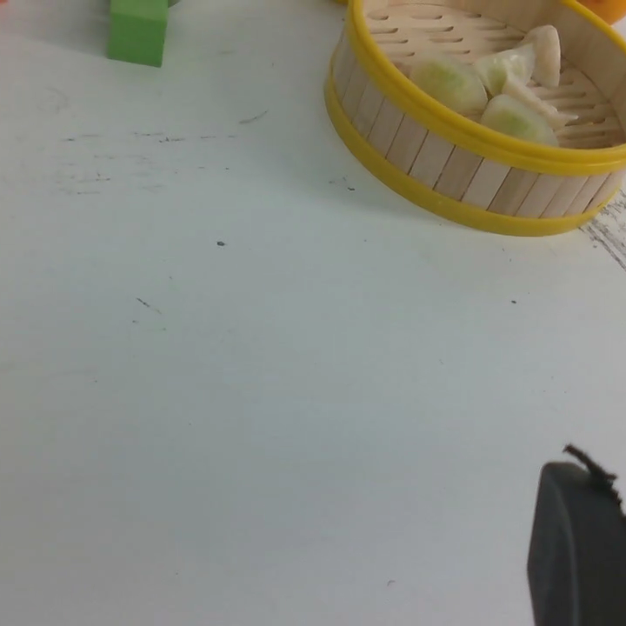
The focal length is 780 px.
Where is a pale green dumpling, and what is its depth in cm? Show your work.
Pixel: (443, 76)
Endpoints: (414, 59), (486, 103)
Apparent span = √((486 − 414)² + (103 − 59)²) = 84 px
Physical span ≈ 5.6 cm
Distance = focal length × physical span ÷ apparent span = 780 × 5.6 ÷ 84 = 52.0 cm
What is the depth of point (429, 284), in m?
0.46
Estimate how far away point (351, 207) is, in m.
0.49
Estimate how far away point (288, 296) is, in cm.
42.8
